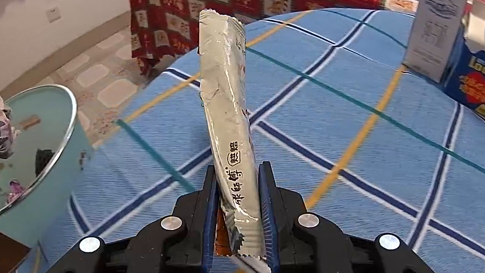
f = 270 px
From the image, the width of the silver wrapper is estimated at 1.9 cm.
The distance from the camera to the silver wrapper comes out to 13.0 cm.
